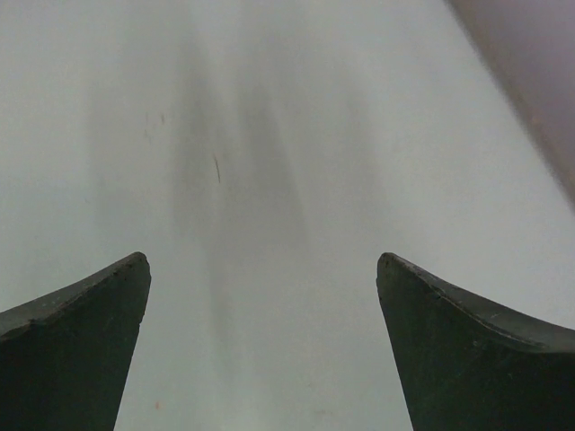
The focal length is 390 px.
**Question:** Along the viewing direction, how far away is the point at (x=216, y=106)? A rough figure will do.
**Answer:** 12 inches

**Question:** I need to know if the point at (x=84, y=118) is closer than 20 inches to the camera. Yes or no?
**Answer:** yes

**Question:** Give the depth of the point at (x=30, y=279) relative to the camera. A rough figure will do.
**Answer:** 10 inches

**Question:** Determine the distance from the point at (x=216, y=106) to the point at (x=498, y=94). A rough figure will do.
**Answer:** 9 inches

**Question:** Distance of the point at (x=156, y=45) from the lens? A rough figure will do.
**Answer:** 14 inches

